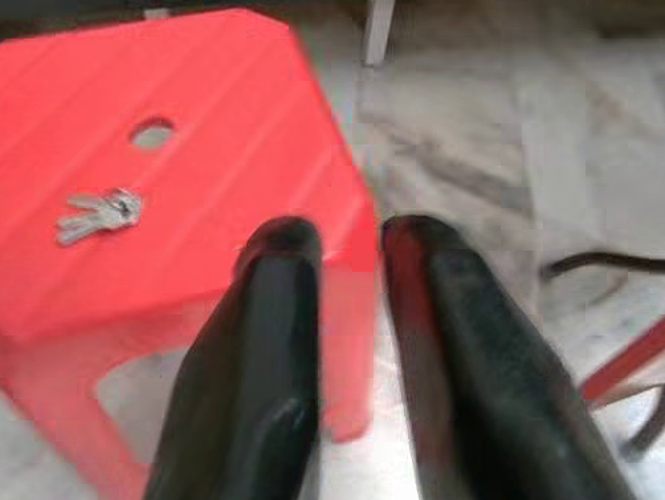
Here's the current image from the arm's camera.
The spot at column 445, row 204 — depth?
=> 90 cm.
What's the camera depth reading for the spot at column 533, row 118?
=> 102 cm.
Which is farther from the spot the photo was taken from, the spot at column 375, row 52 or the spot at column 551, row 252?
=> The spot at column 375, row 52.
Could you estimate how much farther the spot at column 394, row 161 is from the camera than the spot at column 54, row 66?
=> 55 cm.
